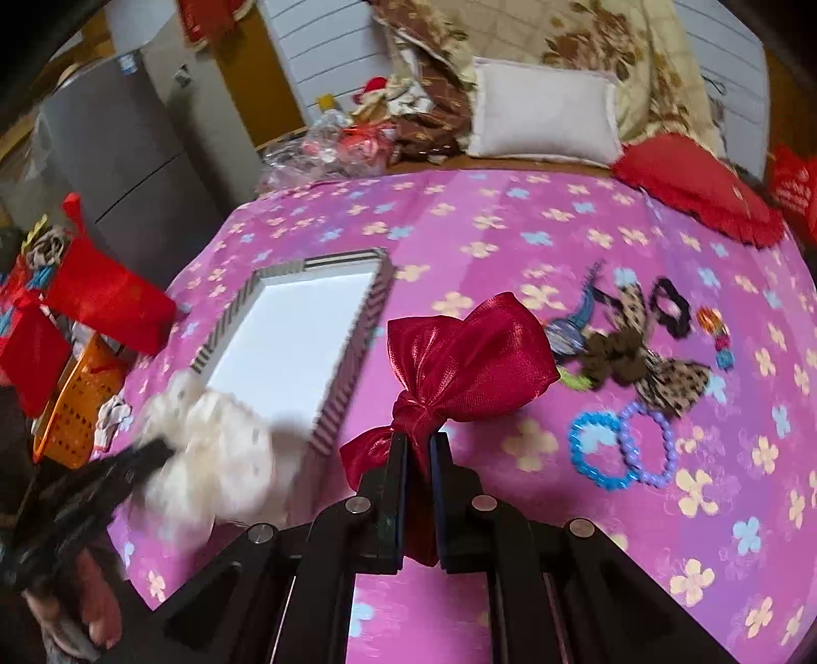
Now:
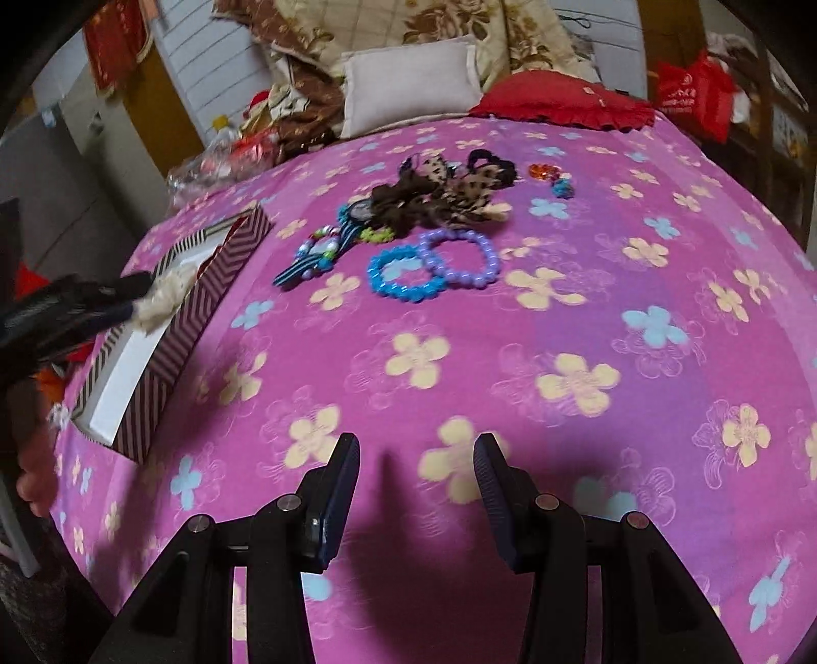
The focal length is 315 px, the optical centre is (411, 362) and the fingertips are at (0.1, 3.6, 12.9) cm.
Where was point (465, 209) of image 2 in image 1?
[663, 386]
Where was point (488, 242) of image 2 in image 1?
[672, 433]
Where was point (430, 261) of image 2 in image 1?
[625, 441]
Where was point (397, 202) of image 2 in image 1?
[608, 357]
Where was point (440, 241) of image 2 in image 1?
[633, 414]
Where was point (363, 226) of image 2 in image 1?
[560, 361]
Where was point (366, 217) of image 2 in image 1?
[564, 351]
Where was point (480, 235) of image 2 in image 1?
[667, 421]
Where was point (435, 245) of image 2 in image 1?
[628, 418]
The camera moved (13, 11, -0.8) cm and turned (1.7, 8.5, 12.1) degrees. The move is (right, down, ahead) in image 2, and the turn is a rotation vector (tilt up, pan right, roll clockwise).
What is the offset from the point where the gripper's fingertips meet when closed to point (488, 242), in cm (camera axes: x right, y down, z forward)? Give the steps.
In image 1: (672, 433)
Lens distortion: too large to triangulate
Depth by eye ≈ 21.9 cm
Right of the camera ≈ 5.8 cm
Down from the camera ≈ -9.0 cm
From the fingertips = (right, down, depth) - fingertips = (5.8, -9.0, 21.9) - (0.1, 3.6, 12.9) = (5.7, -12.6, 9.0) cm
Would the fingertips close on that exact spot? no
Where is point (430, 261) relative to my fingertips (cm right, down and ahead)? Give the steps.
In image 1: (625, 441)
Lens distortion: too large to triangulate
Depth by eye ≈ 20.6 cm
Right of the camera ≈ 1.3 cm
Down from the camera ≈ -6.8 cm
From the fingertips = (right, down, depth) - fingertips = (1.3, -6.8, 20.6) - (0.1, 3.6, 12.9) = (1.2, -10.4, 7.7) cm
Would the fingertips close on that exact spot? no
